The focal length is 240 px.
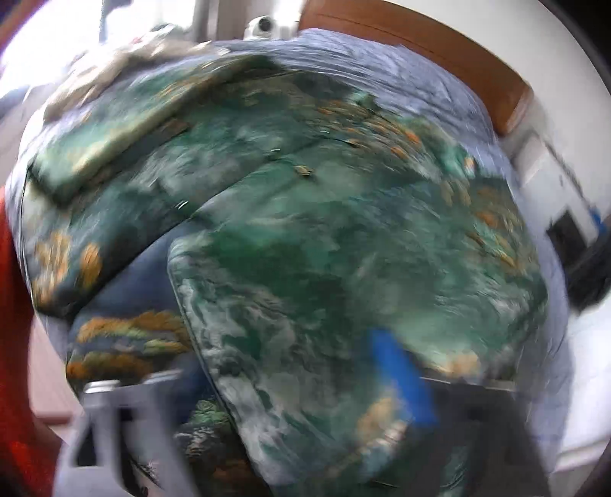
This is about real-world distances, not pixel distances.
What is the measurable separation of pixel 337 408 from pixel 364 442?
0.018 meters

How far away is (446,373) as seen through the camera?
0.279 feet

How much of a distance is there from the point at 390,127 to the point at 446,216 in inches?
9.20

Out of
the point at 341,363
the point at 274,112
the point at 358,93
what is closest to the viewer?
the point at 341,363

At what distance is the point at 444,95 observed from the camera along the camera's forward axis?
2.721 feet

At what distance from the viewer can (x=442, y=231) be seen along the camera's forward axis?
0.143 metres

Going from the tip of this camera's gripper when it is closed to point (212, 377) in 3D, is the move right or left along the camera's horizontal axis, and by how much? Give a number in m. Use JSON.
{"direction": "left", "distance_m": 0.032}

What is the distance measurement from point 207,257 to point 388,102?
633mm

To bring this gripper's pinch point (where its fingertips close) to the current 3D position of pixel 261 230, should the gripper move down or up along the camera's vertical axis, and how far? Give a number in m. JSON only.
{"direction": "up", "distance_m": 0.053}

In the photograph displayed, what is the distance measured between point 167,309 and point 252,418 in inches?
2.65

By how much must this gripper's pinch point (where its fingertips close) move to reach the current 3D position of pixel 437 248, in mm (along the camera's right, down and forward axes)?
(86, -47, 3)

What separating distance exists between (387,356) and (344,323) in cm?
2.3

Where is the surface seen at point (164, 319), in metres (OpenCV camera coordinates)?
(-0.066, 0.026, 0.097)

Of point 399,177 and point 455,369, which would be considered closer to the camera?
point 455,369

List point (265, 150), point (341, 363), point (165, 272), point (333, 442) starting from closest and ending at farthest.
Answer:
point (333, 442) → point (341, 363) → point (165, 272) → point (265, 150)

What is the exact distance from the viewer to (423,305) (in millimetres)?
107

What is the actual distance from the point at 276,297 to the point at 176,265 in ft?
0.148

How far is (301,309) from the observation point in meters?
0.095

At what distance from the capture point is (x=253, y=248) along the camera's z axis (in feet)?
0.348

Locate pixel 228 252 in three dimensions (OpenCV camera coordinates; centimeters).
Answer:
(-3.2, -0.5, 10.1)

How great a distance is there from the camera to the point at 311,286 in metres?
0.103

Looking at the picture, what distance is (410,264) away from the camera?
0.122 m

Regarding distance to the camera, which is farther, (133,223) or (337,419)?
(133,223)

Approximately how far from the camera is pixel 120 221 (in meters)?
0.118

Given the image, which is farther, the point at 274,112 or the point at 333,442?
the point at 274,112

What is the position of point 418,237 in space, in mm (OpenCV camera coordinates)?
(75, -17, 136)

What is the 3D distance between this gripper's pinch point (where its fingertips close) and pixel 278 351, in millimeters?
48
